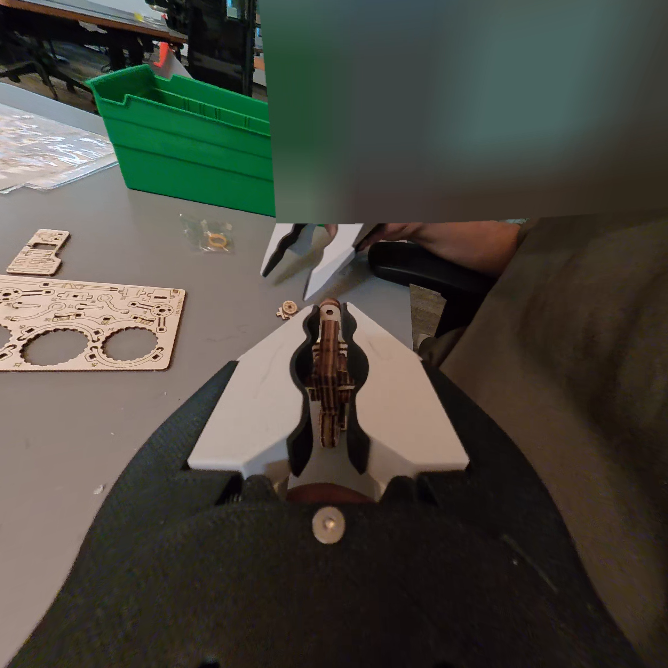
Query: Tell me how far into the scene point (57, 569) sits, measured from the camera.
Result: I'd estimate 12.2 centimeters.
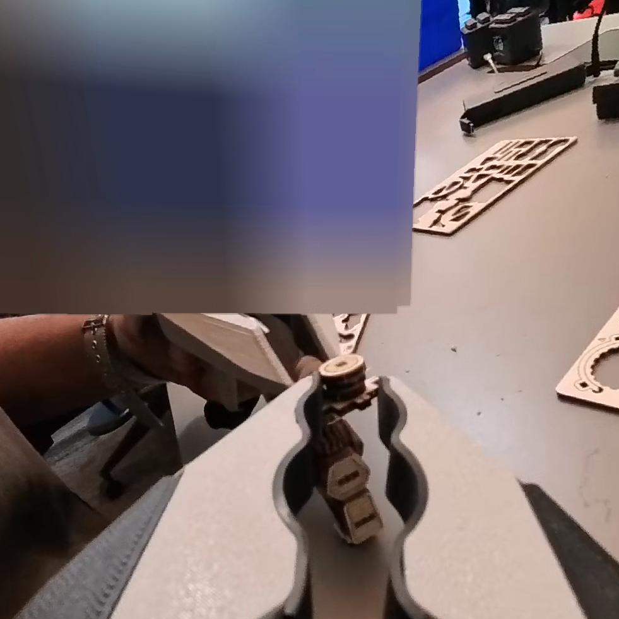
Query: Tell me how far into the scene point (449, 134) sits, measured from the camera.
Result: I'd estimate 67.1 centimeters.
